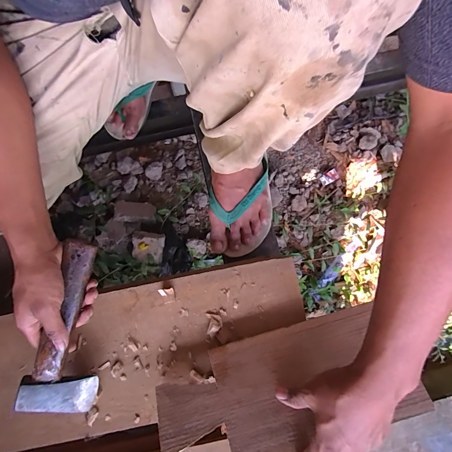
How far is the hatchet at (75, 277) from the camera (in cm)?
39.5
